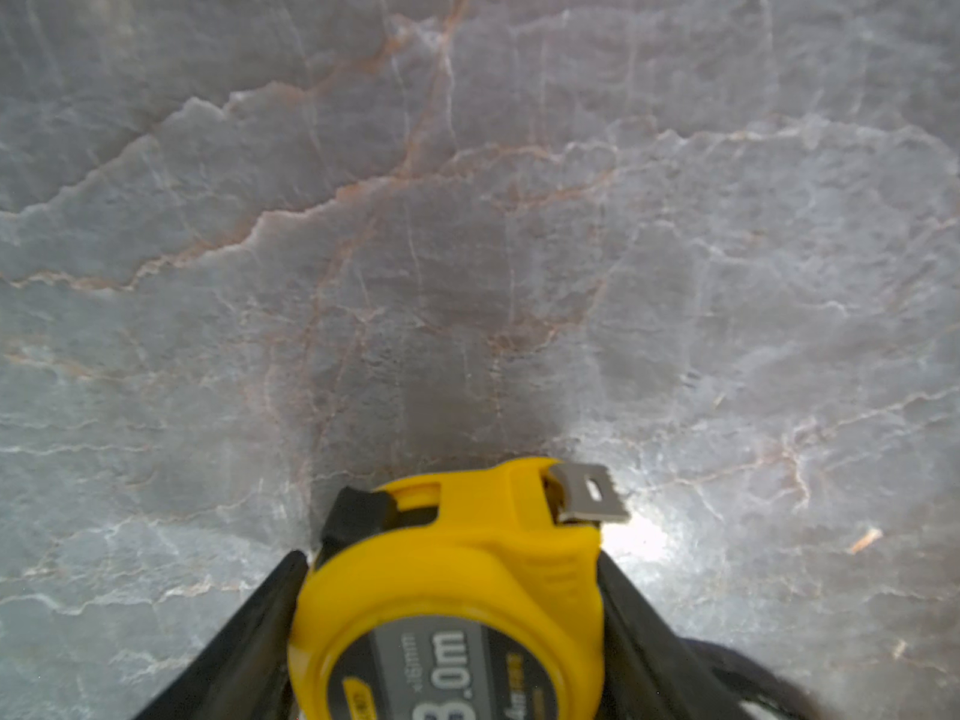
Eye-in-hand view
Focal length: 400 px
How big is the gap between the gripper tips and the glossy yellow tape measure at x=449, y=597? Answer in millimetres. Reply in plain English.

The glossy yellow tape measure at x=449, y=597 is 35mm away.

